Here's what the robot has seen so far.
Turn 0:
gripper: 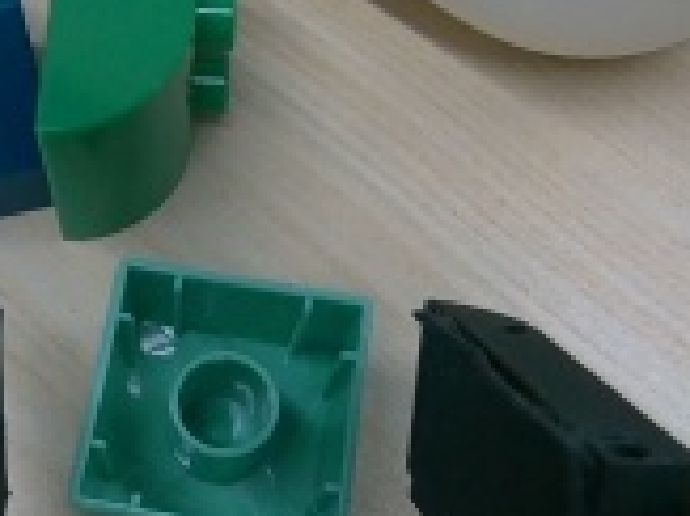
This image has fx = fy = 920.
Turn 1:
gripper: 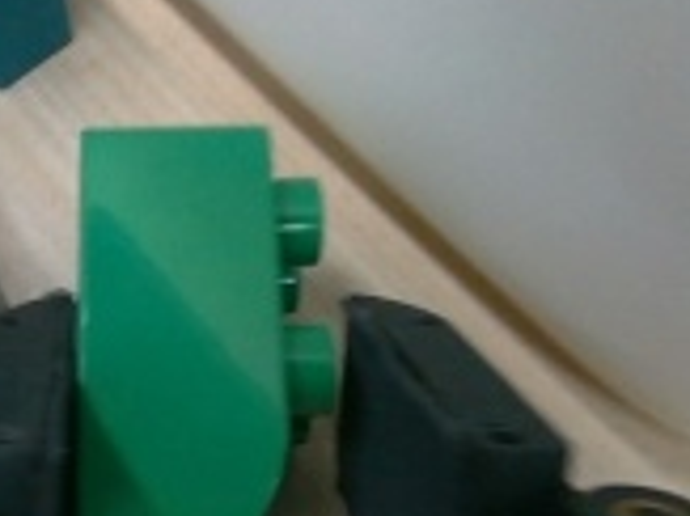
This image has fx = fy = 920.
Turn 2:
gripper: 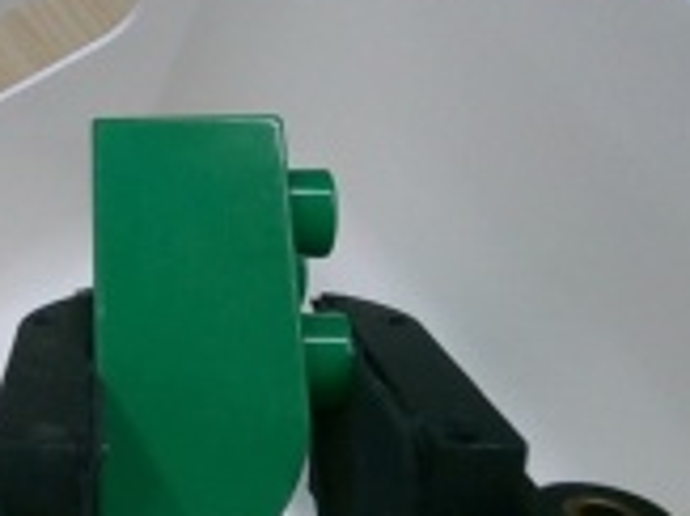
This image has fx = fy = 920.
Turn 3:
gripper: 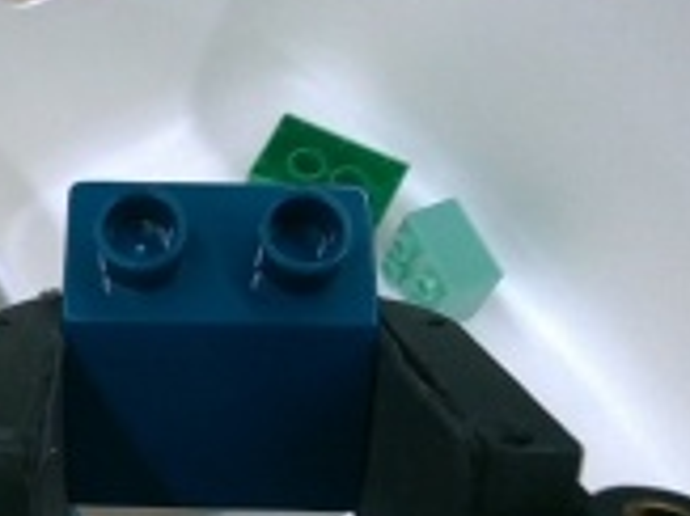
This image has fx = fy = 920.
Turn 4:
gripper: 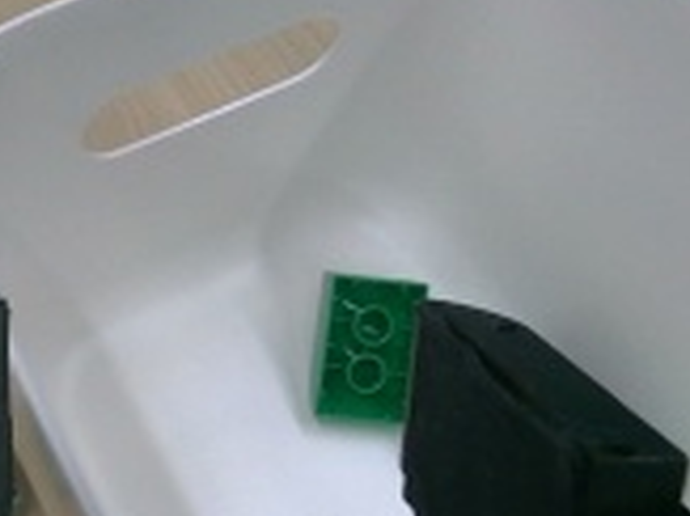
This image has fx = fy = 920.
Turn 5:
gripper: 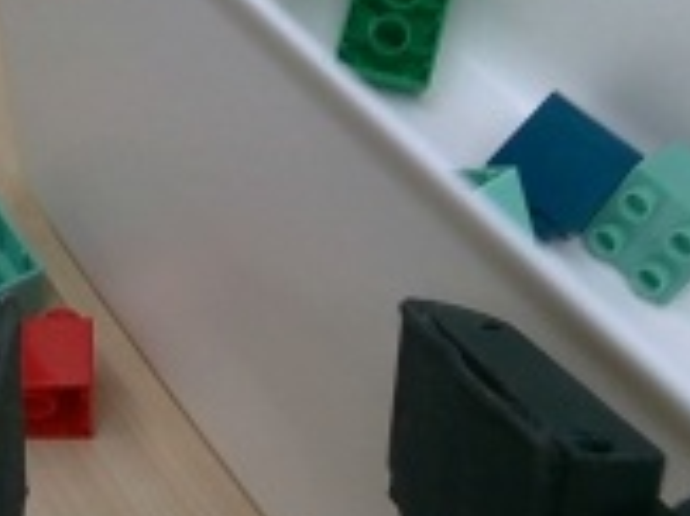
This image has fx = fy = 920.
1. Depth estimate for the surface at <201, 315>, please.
19.4 cm
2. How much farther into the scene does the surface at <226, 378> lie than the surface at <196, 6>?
7.1 cm
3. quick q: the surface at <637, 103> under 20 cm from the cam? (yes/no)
no
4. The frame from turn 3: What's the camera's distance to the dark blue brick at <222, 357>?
9.4 cm
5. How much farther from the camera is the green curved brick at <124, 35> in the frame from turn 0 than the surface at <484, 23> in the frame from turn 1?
2.6 cm
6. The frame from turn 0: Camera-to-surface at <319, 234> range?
14.4 cm
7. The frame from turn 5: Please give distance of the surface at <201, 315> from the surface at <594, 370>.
11.7 cm
